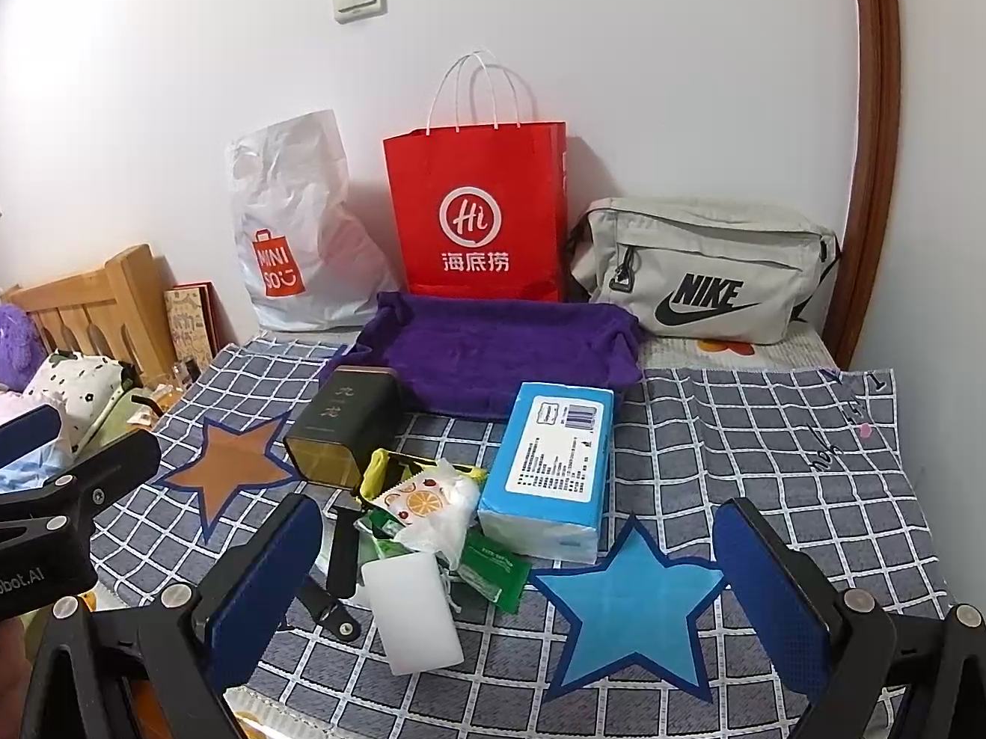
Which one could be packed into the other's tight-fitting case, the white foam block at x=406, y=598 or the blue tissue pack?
The white foam block
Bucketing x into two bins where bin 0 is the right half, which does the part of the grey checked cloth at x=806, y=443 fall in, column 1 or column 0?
Column 0
